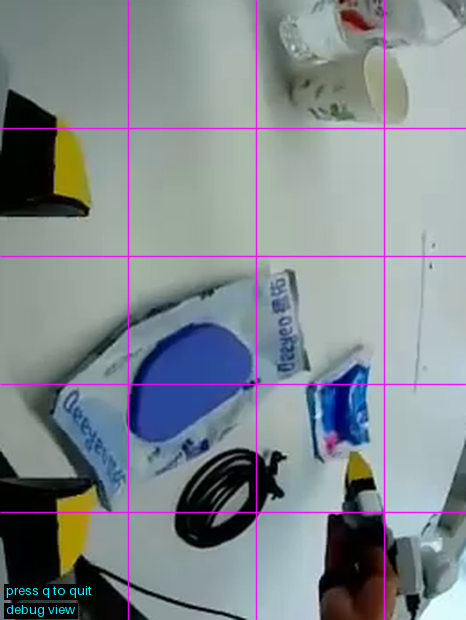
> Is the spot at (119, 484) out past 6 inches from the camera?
yes
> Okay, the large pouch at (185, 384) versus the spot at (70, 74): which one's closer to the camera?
the spot at (70, 74)
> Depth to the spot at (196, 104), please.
9.2 inches
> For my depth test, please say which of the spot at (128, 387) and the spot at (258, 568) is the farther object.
the spot at (258, 568)
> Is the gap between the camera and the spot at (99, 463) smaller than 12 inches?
yes
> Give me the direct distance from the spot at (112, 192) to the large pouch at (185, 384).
5.5 inches
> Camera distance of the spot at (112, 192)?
8.4 inches
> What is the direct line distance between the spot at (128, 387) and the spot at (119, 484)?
2.9 inches
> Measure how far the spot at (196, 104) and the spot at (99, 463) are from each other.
9.7 inches
